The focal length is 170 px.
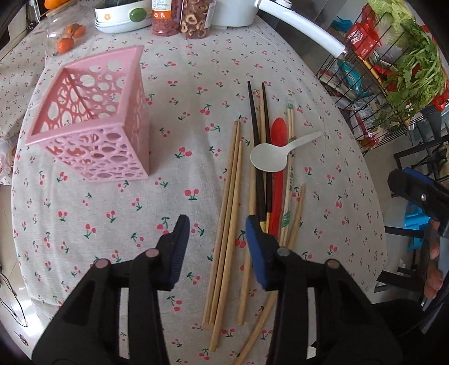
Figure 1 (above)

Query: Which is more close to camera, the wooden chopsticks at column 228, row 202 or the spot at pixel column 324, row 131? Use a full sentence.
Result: Measured from the camera, the closer of the wooden chopsticks at column 228, row 202 and the spot at pixel column 324, row 131 is the wooden chopsticks at column 228, row 202.
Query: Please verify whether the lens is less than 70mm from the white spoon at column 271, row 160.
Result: nope
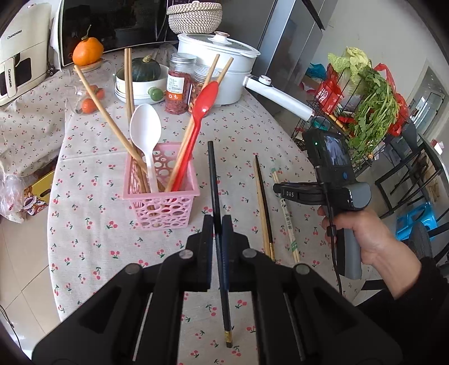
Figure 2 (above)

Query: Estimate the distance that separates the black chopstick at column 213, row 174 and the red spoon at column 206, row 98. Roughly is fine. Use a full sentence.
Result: The estimated distance from the red spoon at column 206, row 98 to the black chopstick at column 213, row 174 is 79mm.
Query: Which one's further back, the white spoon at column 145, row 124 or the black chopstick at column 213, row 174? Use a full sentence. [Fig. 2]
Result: Checking the white spoon at column 145, row 124 against the black chopstick at column 213, row 174, the farther from the camera turns out to be the white spoon.
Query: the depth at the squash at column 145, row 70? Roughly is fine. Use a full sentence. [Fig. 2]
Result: The squash at column 145, row 70 is at a depth of 341mm.
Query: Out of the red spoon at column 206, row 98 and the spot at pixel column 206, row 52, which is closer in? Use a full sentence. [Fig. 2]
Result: Looking at the red spoon at column 206, row 98 and the spot at pixel column 206, row 52, what sits nearer the lens is the red spoon at column 206, row 98.
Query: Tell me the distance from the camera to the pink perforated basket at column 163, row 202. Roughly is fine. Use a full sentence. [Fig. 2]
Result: The pink perforated basket at column 163, row 202 lies at roughly 174mm from the camera.
